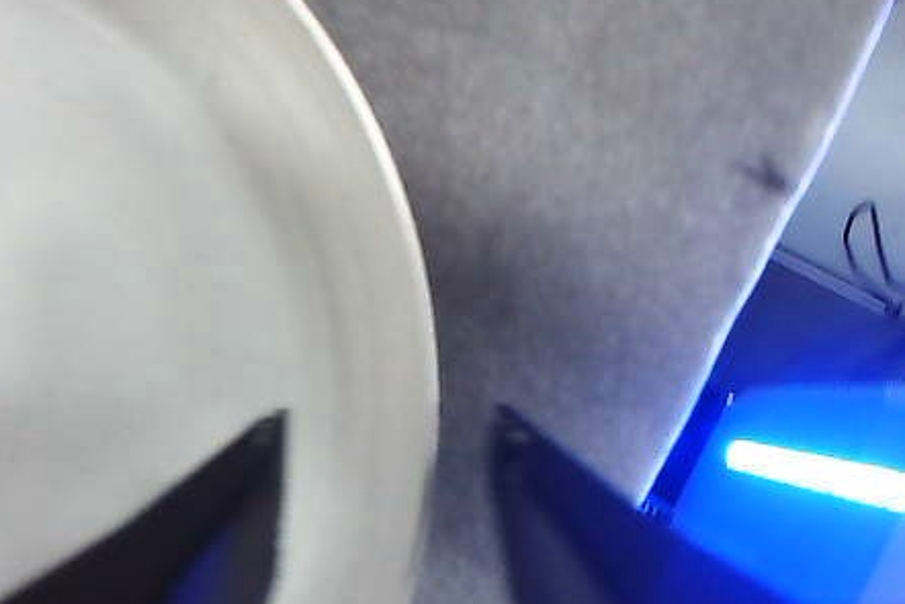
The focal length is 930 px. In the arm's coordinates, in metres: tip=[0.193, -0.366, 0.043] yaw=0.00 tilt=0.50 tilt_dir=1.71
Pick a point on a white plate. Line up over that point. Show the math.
White plate: at (68, 218)
Where the gripper would land: (398, 431)
Gap right in the picture: about -0.060 m
Gap up in the picture: about 0.038 m
Picture right, in the arm's axes = (cos(yaw), sin(yaw)) = (cos(0.00), sin(0.00)) = (1.000, 0.000)
Picture up, in the arm's axes = (-sin(yaw), cos(yaw)) = (0.000, 1.000)
Move = gap right * picture right + gap up * picture up = -0.060 * (1.000, 0.000) + 0.038 * (0.000, 1.000) = (-0.060, 0.038) m
New position = tip + move = (0.193, -0.366) + (-0.060, 0.038) = (0.133, -0.328) m
Length of the move = sqrt((-0.060)^2 + 0.038^2) = 0.071 m
Lined up before the move (within 0.02 m)? 0.071 >= 0.02, so no
